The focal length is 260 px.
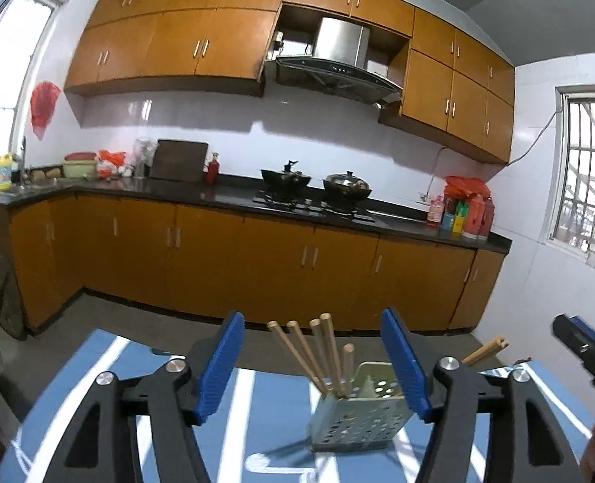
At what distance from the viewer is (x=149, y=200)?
1252 millimetres

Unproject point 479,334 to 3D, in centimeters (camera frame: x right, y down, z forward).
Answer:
(150.8, 78.0, 170.6)

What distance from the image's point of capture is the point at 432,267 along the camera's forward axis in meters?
1.524

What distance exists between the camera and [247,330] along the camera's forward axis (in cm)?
153.5

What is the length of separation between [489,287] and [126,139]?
121.68 inches

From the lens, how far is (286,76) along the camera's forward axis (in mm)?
1465

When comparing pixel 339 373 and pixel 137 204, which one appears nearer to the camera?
pixel 339 373

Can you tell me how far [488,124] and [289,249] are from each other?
1.774 meters

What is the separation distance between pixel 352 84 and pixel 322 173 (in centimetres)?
68.7

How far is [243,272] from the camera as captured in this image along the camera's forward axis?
142.4 cm

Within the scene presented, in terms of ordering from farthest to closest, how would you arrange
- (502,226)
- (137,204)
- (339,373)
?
(502,226) → (137,204) → (339,373)

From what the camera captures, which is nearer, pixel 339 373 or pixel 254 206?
pixel 339 373

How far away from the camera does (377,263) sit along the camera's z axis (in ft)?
4.857

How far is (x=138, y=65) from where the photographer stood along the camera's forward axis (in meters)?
1.183

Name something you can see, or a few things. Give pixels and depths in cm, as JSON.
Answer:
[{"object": "perforated metal utensil holder", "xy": [358, 416], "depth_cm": 26.3}, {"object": "blue-and-white striped tablecloth", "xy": [267, 395], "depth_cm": 38.9}]

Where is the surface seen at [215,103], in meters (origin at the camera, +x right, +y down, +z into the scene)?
(-0.609, -0.999, 1.651)

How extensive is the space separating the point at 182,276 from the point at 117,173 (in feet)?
3.293

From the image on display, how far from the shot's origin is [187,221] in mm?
1307
